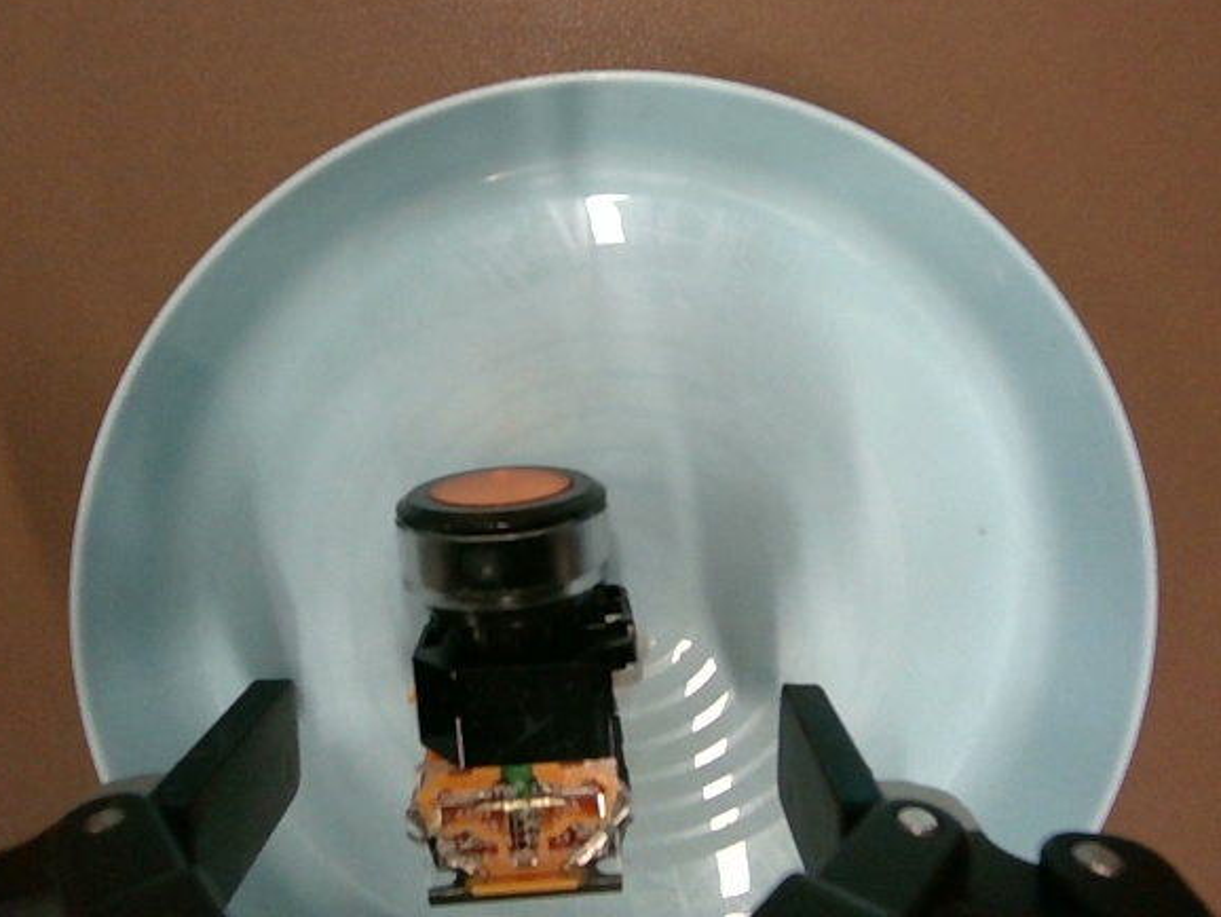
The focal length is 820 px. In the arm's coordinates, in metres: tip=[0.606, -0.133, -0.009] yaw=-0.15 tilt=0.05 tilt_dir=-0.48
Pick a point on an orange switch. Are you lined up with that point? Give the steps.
Orange switch: pixel (510, 694)
Spot straight below the gripper: (538, 728)
Offset right in the image ≈ -0.003 m
Offset up in the image ≈ 0.023 m
Image right, in the arm's axes = (cos(yaw), sin(yaw)) = (cos(-0.15), sin(-0.15)) = (0.989, -0.149)
Image up, in the arm's axes = (-sin(yaw), cos(yaw)) = (0.149, 0.989)
Move = offset right × image right + offset up × image up = -0.003 × (0.989, -0.149) + 0.023 × (0.149, 0.989) = (0.000, 0.023) m
Goal = tip + move = (0.606, -0.133) + (0.000, 0.023) = (0.606, -0.110) m
Length of the move = √(0.000² + 0.023²) = 0.023 m
Lined up (within 0.02 m)? 0.023 ≥ 0.02, so no
